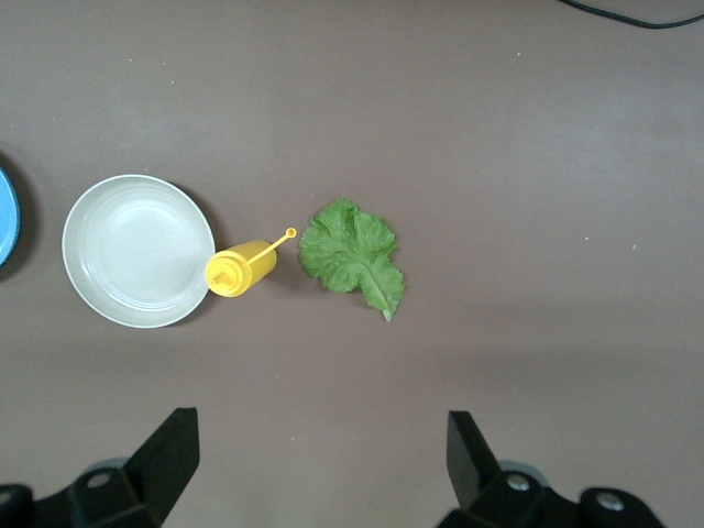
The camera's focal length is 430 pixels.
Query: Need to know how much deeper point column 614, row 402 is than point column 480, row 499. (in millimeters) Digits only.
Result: 491
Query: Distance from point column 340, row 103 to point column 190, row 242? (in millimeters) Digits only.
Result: 262
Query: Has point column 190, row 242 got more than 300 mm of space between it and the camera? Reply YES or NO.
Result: YES
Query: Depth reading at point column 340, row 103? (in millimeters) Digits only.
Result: 532
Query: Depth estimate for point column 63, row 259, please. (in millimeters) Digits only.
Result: 568
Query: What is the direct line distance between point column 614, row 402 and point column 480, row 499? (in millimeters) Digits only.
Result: 609
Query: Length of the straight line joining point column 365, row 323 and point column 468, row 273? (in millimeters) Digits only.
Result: 152
